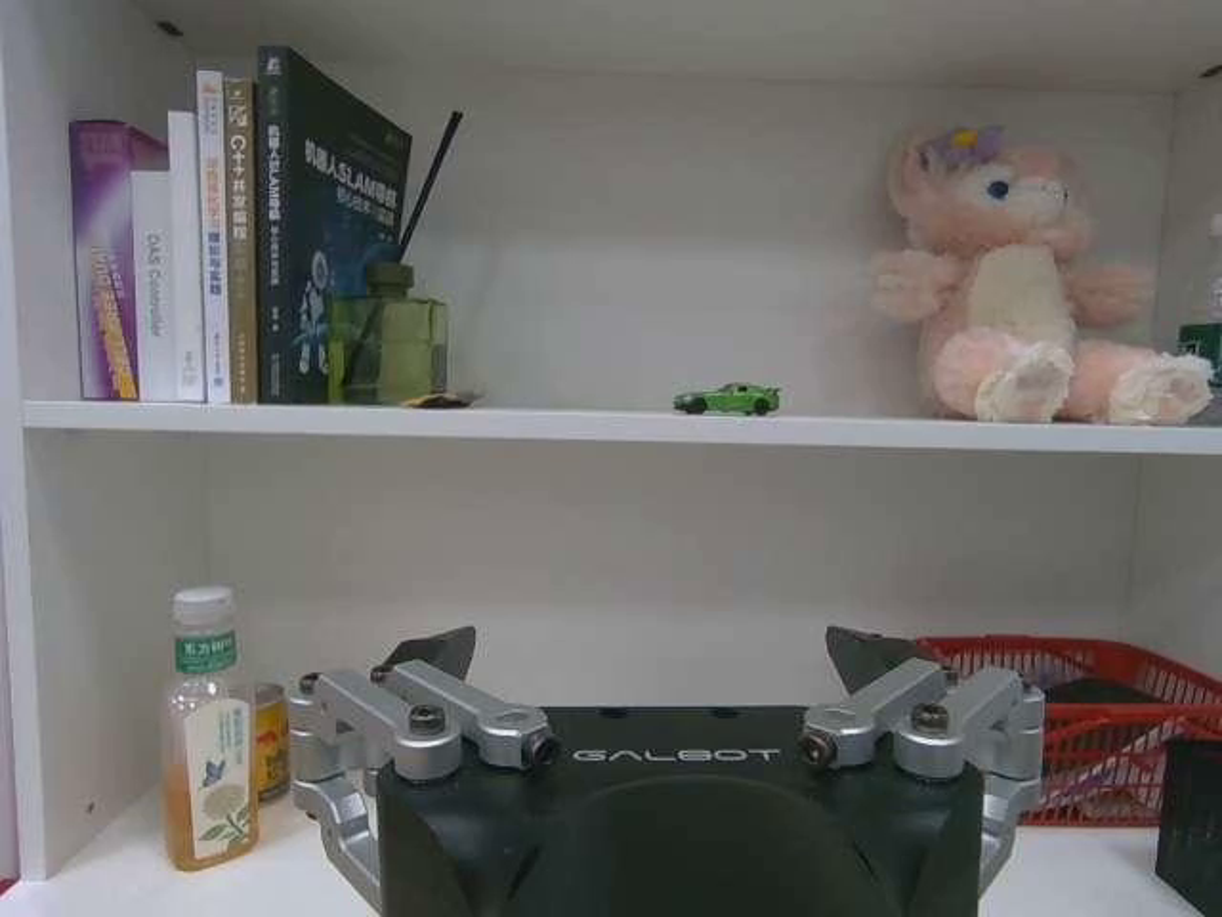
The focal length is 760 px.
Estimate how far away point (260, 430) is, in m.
0.510
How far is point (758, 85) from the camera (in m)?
0.726
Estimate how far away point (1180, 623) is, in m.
0.717
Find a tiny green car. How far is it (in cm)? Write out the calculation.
Position in the image: (732, 400)
Opposite edges: (676, 397), (778, 400)
Size in pixels = √((778 - 676)² + (400 - 397)²) = 102 px
Actual size ≈ 7.8 cm
Depth = focal length · actual size / size in pixels = 760 · 7.8 / 102 = 58.1 cm
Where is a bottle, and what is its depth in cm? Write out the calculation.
Position in the image: (205, 711)
Opposite edges: (200, 589), (212, 864)
Size in pixels = √((212 - 200)² + (864 - 589)²) = 275 px
Actual size ≈ 20.6 cm
Depth = focal length · actual size / size in pixels = 760 · 20.6 / 275 = 56.9 cm
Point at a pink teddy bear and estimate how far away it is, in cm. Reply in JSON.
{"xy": [999, 228], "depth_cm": 64.5}
